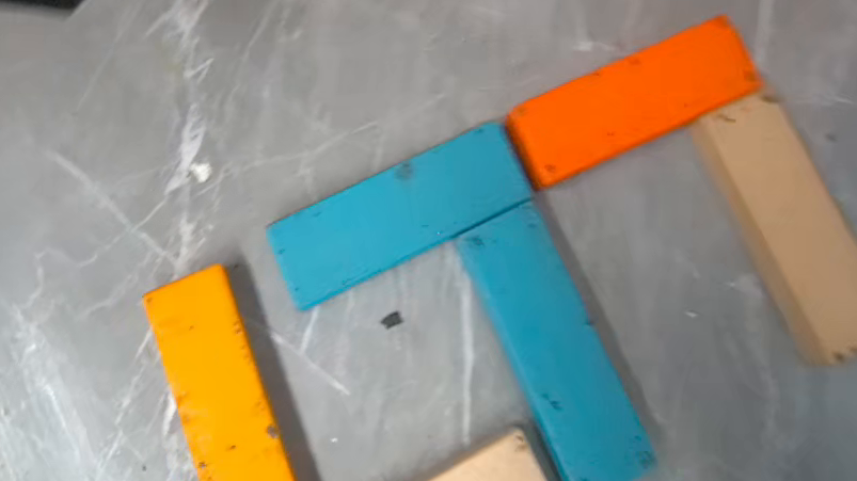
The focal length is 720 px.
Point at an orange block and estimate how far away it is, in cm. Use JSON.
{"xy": [637, 99], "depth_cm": 25.9}
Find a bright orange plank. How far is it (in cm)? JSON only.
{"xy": [196, 322], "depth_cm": 24.0}
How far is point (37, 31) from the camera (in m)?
0.28
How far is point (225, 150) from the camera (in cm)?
26.7
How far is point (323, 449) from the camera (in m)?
0.25
